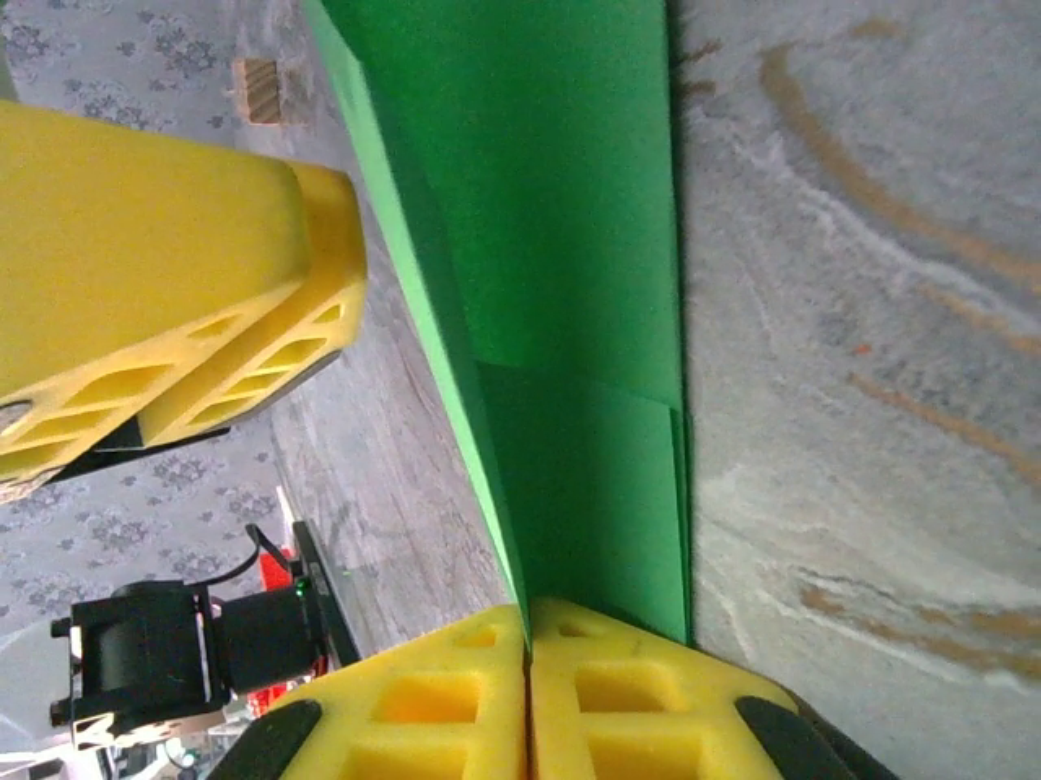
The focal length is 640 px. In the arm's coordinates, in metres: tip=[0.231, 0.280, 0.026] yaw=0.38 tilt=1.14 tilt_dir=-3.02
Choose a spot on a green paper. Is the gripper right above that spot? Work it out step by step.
Green paper: pixel (508, 121)
Going straight down, the gripper lands at: (601, 610)
Offset right in the picture ~ -0.002 m
Offset up in the picture ~ 0.071 m
Picture right, in the arm's axes = (cos(yaw), sin(yaw)) = (cos(0.38), sin(0.38)) = (0.929, 0.371)
Picture up, in the arm's axes = (-sin(yaw), cos(yaw)) = (-0.371, 0.929)
Move = offset right * picture right + offset up * picture up = -0.002 * (0.929, 0.371) + 0.071 * (-0.371, 0.929) = (-0.028, 0.065) m
Goal = tip + move = (0.231, 0.280) + (-0.028, 0.065) = (0.203, 0.345) m
Length of the move = sqrt((-0.028)**2 + 0.065**2) = 0.071 m
Lined up (within 0.02 m)? 0.071 >= 0.02, so no
